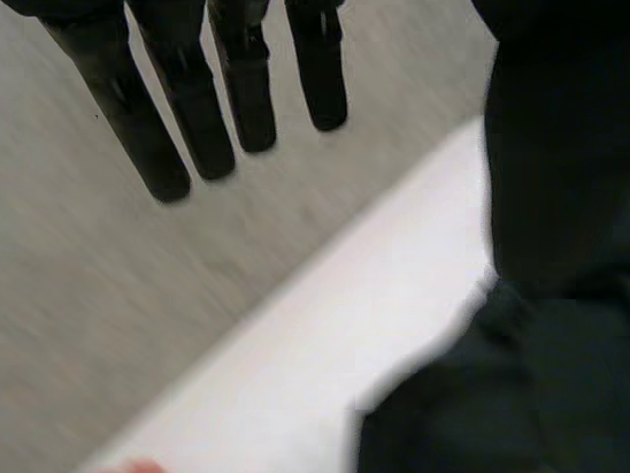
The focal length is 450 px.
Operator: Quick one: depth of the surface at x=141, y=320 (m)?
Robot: 0.695 m
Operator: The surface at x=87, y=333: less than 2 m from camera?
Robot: yes
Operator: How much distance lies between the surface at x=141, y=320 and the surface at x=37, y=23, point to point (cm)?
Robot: 45.1 cm
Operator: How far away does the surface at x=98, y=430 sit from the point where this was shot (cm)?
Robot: 66.5 cm
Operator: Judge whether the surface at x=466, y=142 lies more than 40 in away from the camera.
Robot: no
